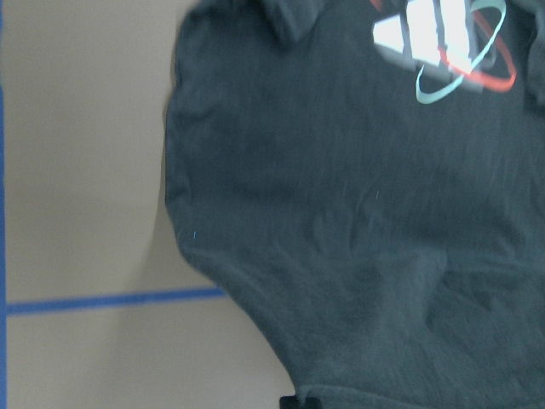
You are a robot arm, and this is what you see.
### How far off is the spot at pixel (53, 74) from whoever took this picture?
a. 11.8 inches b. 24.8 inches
a.

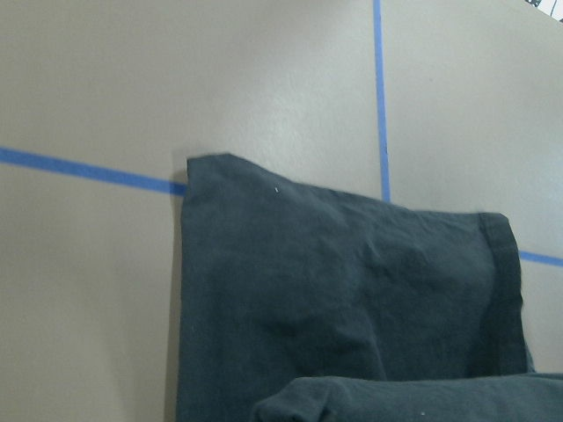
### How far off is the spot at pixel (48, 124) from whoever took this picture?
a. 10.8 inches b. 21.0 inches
a.

